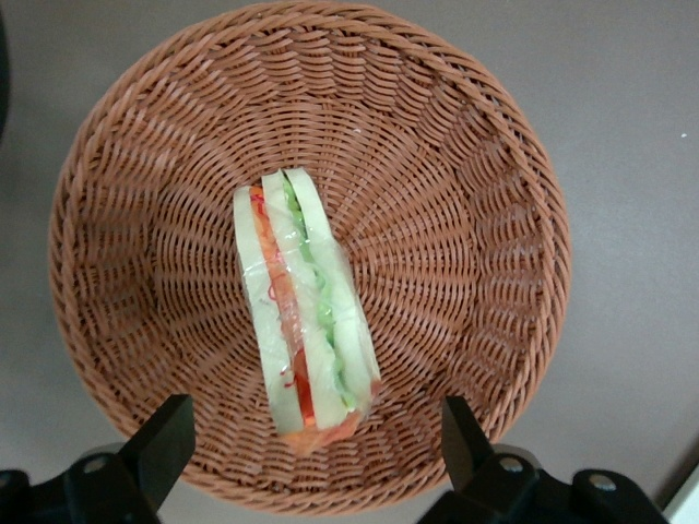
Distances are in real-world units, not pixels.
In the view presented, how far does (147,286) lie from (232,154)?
0.106 m

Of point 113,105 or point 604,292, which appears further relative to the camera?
point 604,292

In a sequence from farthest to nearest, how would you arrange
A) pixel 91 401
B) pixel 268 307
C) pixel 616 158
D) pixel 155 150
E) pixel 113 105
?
pixel 91 401 → pixel 616 158 → pixel 155 150 → pixel 113 105 → pixel 268 307

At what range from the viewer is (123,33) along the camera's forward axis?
0.273 metres

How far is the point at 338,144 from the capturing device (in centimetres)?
26.5

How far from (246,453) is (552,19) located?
340 mm

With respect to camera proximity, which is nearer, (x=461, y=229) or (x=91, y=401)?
(x=461, y=229)

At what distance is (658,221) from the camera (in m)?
0.283

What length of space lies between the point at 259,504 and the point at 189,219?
184mm

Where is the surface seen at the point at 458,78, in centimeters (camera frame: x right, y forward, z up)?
(5.4, 21.5, 9.7)

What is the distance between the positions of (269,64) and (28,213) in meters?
0.200

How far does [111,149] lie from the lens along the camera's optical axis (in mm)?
239

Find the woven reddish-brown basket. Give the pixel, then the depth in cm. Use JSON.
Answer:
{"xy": [459, 197], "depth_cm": 26.9}

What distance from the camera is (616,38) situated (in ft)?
0.875

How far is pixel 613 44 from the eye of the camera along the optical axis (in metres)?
0.267

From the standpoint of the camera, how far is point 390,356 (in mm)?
286

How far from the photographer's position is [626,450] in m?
0.309

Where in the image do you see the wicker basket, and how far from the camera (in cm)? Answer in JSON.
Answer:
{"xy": [459, 164], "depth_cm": 26.1}

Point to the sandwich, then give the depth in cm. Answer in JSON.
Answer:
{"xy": [306, 317], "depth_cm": 19.2}

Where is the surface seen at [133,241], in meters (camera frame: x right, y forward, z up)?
(-0.142, 0.273, 0.017)
